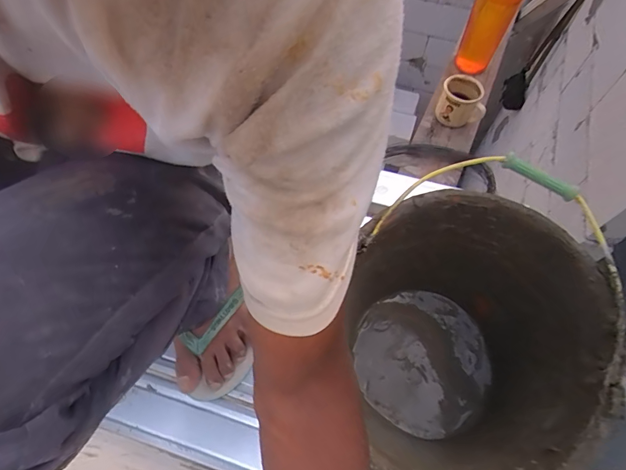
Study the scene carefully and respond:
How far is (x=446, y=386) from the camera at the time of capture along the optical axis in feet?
1.612

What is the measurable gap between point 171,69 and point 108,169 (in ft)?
0.442

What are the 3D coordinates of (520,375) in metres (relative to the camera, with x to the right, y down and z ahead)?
(0.245, 0.166, 0.455)

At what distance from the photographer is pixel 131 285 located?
22.2 cm

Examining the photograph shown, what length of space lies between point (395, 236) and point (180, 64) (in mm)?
332

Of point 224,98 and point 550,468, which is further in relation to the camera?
point 550,468

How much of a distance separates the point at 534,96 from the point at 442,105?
1.400 meters

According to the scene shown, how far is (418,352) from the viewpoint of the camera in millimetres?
512

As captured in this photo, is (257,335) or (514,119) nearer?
(257,335)

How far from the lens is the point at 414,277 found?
0.505 meters

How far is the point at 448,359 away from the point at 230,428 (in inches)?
11.53

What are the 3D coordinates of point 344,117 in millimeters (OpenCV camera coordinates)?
(13, -48, 155)

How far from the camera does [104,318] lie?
200mm

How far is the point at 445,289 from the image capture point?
53.8 cm

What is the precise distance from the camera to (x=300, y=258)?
7.65 inches

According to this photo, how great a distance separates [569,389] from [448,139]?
54.1 cm

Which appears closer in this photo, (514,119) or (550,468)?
(550,468)

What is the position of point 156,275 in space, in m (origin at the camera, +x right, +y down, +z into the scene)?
(-0.100, 0.026, 0.242)

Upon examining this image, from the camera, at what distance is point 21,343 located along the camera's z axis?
0.536 feet

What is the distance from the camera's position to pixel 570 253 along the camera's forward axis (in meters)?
0.381

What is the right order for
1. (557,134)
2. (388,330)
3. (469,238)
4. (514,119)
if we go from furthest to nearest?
(514,119) → (557,134) → (388,330) → (469,238)

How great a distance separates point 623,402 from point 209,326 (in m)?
0.423

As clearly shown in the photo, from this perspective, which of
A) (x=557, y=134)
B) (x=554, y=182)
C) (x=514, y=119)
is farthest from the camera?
(x=514, y=119)
